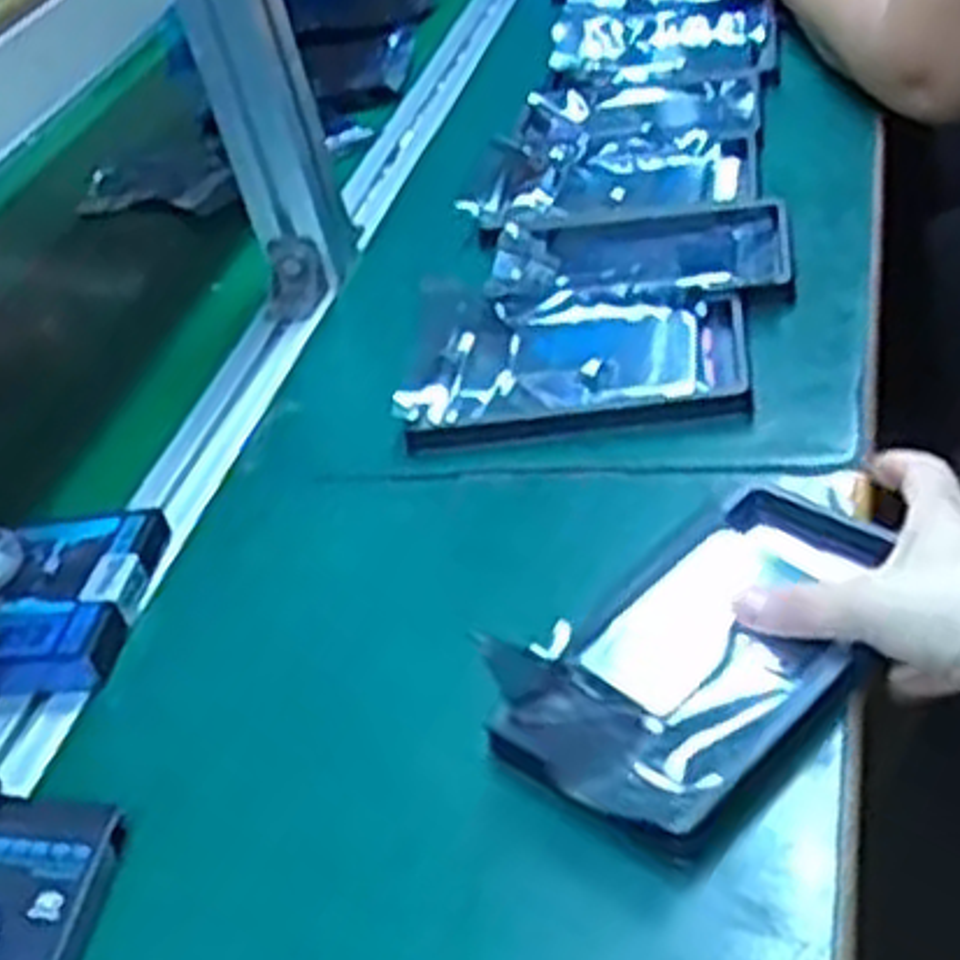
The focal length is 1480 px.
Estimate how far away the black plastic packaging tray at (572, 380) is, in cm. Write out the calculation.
Endpoints: (392, 396), (748, 351)
Actual span ~ 17.2 cm
Apparent span = sqrt((748 - 392)**2 + (396 - 351)**2) = 359 px
Distance = focal length * actual span / apparent span = 1480 * 17.2 / 359 = 70.9 cm
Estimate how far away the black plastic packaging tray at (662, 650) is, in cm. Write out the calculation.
Endpoints: (811, 504), (551, 793)
Actual span ~ 14.2 cm
Apparent span = sqrt((811 - 551)**2 + (793 - 504)**2) = 389 px
Distance = focal length * actual span / apparent span = 1480 * 14.2 / 389 = 54.0 cm
